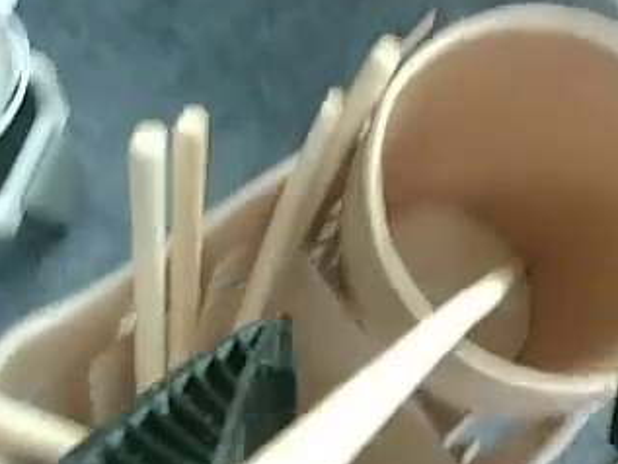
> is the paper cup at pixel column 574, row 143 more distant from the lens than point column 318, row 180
Yes
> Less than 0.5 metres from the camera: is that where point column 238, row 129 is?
Yes
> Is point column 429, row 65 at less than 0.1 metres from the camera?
No
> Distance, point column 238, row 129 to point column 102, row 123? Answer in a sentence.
Between point column 238, row 129 and point column 102, row 123, the distance is 0.05 metres.
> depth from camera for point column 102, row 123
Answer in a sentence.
From the viewpoint of this photo, point column 102, row 123 is 0.35 metres away.
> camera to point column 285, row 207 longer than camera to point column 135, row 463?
Yes
